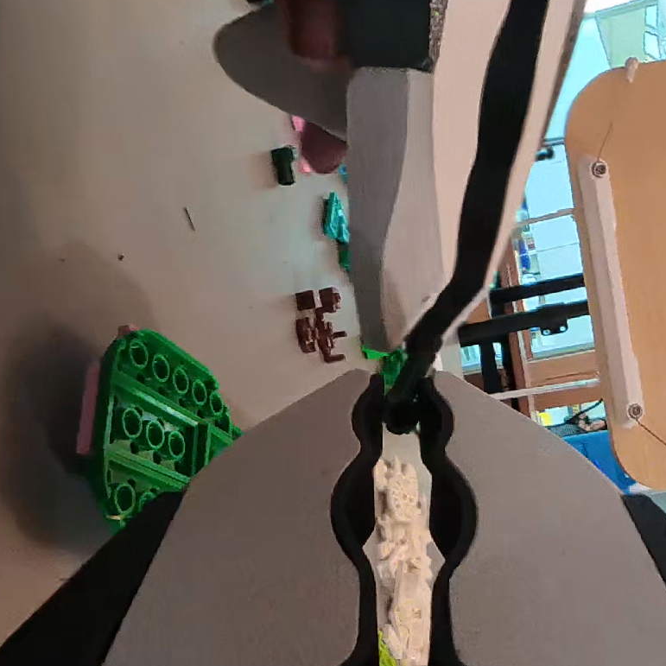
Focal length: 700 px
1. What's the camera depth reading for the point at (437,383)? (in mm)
~120 mm.
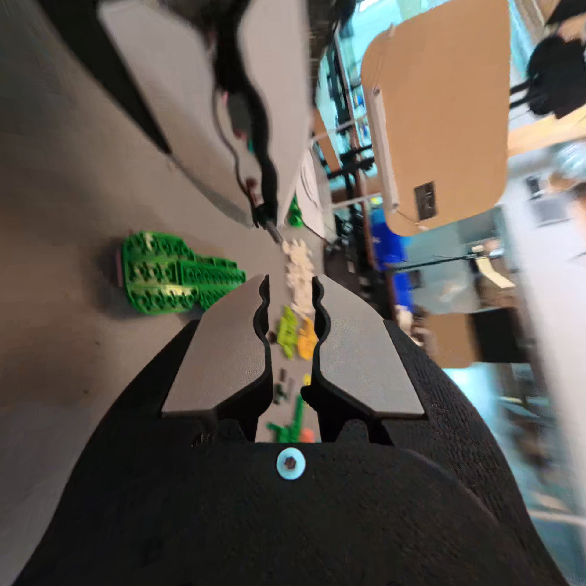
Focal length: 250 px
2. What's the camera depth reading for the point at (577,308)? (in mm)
~2898 mm.
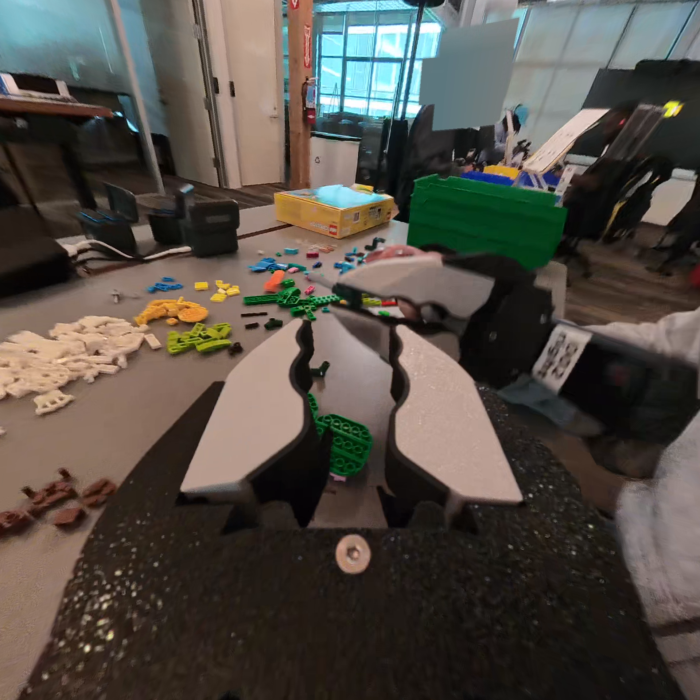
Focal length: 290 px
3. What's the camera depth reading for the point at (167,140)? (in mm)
~4245 mm.
